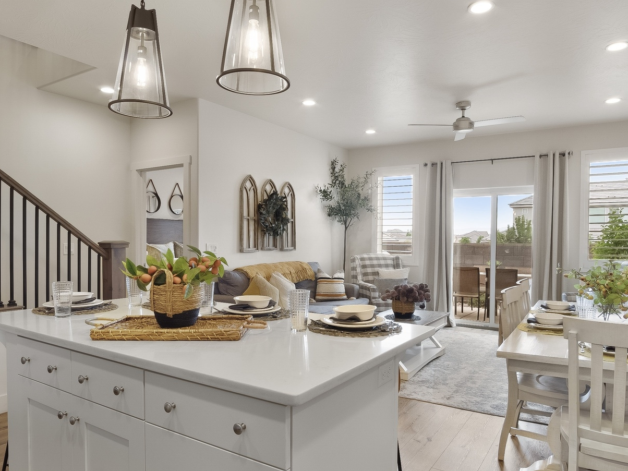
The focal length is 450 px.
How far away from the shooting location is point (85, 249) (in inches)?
181

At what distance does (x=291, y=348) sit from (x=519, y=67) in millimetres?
3404

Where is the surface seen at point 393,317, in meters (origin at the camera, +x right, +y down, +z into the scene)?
(0.78, 0.81, 4.43)

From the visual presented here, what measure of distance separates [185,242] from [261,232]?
40.3 inches

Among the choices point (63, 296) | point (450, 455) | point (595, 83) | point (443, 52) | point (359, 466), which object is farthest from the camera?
point (595, 83)

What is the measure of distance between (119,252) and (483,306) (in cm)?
501

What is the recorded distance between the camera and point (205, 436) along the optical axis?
4.04ft

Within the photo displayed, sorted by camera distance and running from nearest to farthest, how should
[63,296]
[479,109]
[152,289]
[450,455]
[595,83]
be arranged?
[152,289], [63,296], [450,455], [595,83], [479,109]

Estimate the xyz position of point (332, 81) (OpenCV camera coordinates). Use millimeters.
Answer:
(170, -1396, 4142)

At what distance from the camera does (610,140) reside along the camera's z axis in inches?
218

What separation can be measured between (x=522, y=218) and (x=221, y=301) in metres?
4.49

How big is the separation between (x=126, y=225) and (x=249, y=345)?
4.20 meters

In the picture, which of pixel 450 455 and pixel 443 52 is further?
pixel 443 52

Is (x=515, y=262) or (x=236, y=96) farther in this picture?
(x=515, y=262)

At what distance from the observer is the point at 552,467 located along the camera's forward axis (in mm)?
2276

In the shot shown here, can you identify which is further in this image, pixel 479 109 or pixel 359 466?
pixel 479 109

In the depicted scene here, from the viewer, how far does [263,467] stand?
1.11 metres

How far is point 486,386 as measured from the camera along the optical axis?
3813mm

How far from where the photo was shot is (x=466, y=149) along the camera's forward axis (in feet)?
21.4

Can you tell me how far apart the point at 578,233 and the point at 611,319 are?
3511 mm

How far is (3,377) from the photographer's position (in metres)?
3.24

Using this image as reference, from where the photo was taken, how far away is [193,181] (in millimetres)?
4642

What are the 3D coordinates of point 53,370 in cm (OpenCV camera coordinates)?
(-97, 50, 169)
